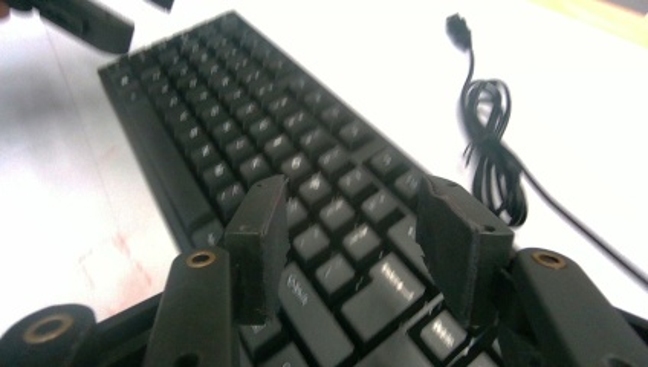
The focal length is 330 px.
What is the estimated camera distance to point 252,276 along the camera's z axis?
0.073 metres

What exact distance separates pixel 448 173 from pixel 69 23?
21.9 cm

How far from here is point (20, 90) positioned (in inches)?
10.89

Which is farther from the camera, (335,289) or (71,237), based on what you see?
(71,237)

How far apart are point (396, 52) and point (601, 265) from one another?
0.204 metres

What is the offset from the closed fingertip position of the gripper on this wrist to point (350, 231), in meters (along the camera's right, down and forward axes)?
(0.004, 0.017, 0.047)

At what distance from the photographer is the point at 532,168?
0.202 meters

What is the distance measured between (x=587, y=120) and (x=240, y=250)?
256mm

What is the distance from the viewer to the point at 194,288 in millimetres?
60

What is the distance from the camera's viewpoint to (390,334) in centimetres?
13.5

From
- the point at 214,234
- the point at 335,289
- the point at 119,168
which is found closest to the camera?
the point at 335,289

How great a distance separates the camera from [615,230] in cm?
17.5

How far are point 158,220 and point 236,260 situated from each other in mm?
145

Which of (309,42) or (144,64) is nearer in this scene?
(144,64)

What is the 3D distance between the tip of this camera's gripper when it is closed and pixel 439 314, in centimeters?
6.4

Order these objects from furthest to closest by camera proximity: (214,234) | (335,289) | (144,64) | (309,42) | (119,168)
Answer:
(309,42) → (144,64) → (119,168) → (214,234) → (335,289)

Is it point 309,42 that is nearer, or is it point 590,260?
point 590,260

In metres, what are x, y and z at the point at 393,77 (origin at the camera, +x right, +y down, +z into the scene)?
(0.055, -0.082, 0.259)

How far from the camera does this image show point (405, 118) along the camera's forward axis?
0.232 metres

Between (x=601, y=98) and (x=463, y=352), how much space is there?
0.222m

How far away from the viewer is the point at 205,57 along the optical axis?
0.255 m

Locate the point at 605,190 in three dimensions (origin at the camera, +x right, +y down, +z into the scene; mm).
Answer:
(164, 4, 191)

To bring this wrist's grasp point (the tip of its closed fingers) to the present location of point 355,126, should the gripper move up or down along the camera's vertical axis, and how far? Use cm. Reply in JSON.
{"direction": "up", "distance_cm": 4.0}

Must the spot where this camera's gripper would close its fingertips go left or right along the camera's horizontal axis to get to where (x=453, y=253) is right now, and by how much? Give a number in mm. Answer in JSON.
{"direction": "right", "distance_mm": 22}

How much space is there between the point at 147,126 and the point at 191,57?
7.3 cm

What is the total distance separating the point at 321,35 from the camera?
0.299 m

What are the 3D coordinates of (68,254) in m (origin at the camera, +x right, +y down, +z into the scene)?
(-0.143, 0.040, 0.185)
